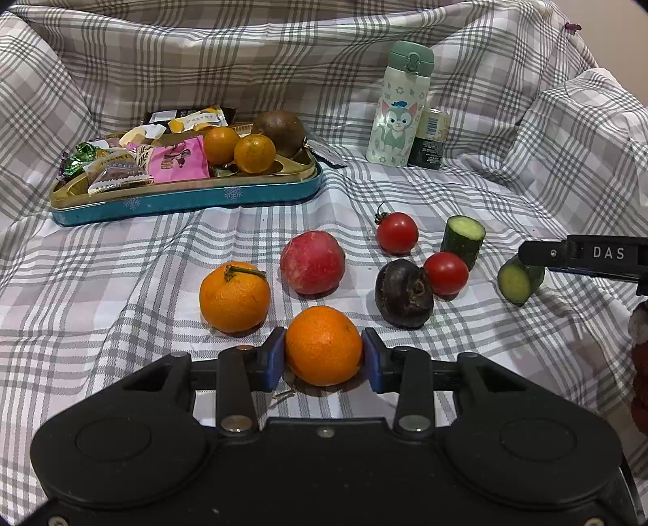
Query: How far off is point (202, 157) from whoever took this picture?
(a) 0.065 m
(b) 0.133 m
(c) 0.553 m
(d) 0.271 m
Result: (d)
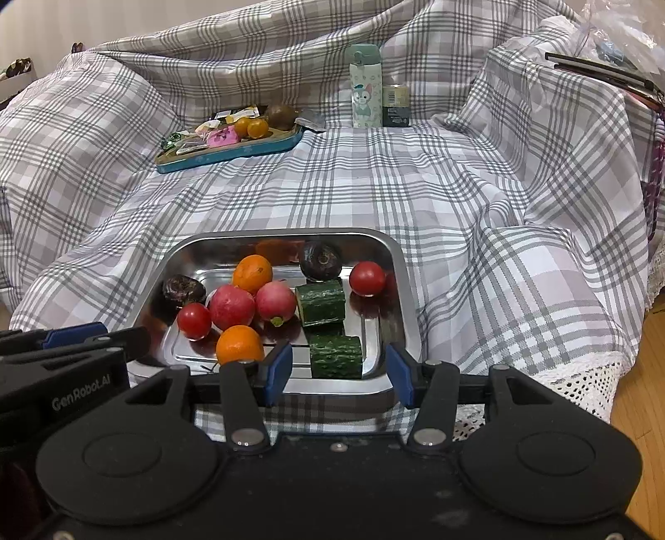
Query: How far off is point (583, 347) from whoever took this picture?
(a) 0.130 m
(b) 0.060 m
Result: (a)
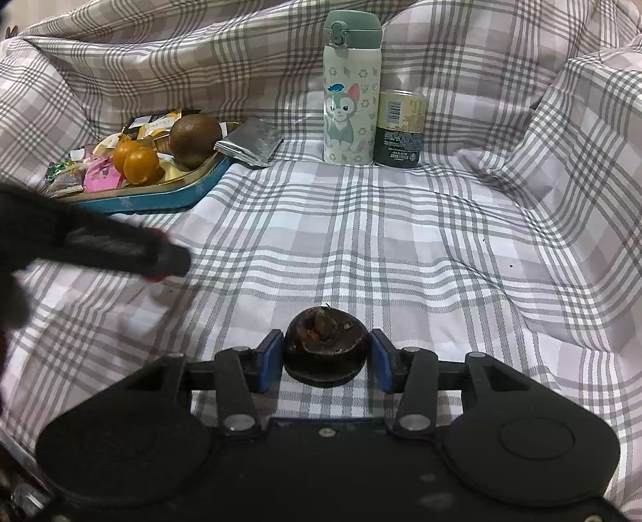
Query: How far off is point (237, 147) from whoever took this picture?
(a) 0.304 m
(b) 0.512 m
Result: (a)
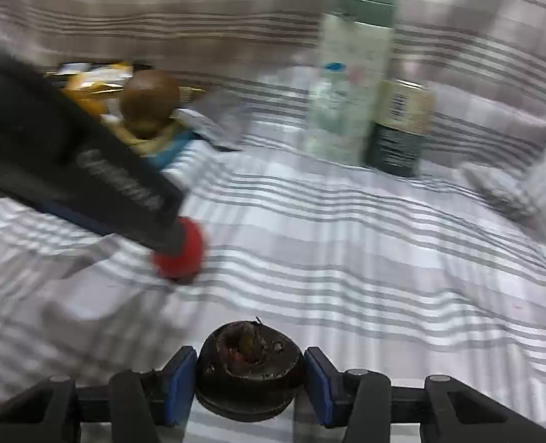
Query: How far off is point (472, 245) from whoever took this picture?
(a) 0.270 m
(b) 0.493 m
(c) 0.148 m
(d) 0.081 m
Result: (a)
